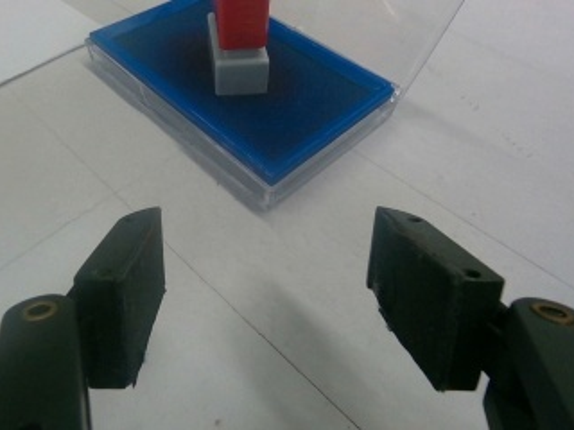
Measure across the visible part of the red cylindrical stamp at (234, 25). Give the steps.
Real span: about 2.0 cm
Endpoints: (217, 25), (266, 25)
Apparent span = 266 - 217 = 49 px
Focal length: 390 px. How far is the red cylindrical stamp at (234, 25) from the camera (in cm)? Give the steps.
Depth = focal length * real span / apparent span = 390 * 2.0 / 49 = 15.9 cm
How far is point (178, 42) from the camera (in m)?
0.198
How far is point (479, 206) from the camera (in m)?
0.161
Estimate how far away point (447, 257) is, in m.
0.075
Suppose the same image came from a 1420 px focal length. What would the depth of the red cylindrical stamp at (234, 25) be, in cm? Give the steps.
Depth = focal length * real span / apparent span = 1420 * 2.0 / 49 = 58.0 cm
